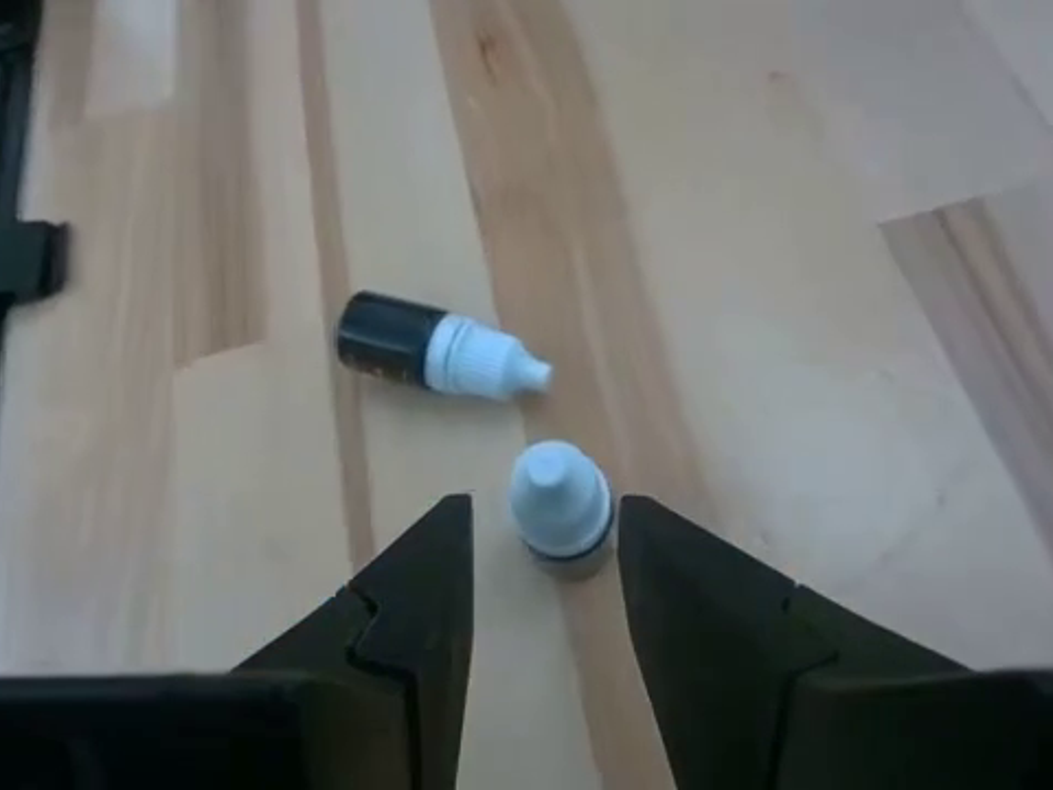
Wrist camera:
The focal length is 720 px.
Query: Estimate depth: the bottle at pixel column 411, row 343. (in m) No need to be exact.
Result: 0.16 m
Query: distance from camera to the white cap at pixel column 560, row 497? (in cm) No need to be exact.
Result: 11 cm
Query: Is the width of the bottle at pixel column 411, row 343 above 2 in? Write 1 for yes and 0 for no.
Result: 0
